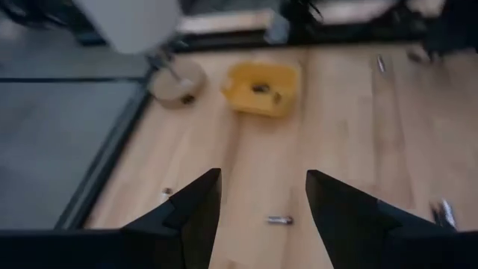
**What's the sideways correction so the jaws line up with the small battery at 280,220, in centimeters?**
It's 5 centimeters to the right.

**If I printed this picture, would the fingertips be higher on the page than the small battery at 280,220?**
Yes.

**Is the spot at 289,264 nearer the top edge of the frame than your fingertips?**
No.

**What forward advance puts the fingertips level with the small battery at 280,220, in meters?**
0.23 meters in the pointing direction.

